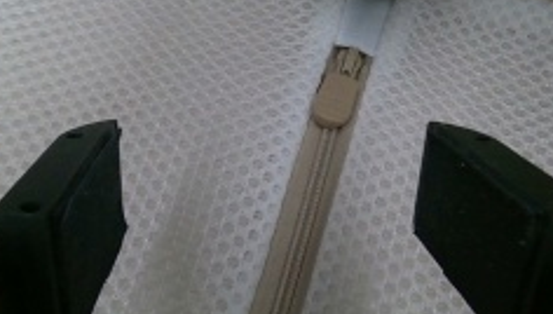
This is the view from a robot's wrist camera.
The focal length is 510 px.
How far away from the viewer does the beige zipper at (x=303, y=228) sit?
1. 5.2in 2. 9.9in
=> 1.
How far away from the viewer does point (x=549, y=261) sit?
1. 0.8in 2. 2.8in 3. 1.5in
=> 2.
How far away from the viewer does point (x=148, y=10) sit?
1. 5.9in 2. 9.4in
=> 1.
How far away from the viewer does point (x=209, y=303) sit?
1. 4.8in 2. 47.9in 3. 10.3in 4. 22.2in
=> 1.
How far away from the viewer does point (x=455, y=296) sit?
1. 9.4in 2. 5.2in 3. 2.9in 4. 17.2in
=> 2.
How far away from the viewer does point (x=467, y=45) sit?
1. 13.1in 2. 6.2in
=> 2.
